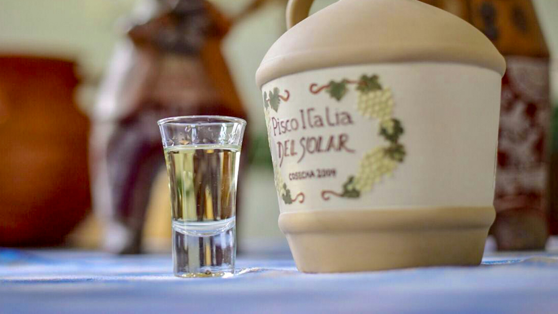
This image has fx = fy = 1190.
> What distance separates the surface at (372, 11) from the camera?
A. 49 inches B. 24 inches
B
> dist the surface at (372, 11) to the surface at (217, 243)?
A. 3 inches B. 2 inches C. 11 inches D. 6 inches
D
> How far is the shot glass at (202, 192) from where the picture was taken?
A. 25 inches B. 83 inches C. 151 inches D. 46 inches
A
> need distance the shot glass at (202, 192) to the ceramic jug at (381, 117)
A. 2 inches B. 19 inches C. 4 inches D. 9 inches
C
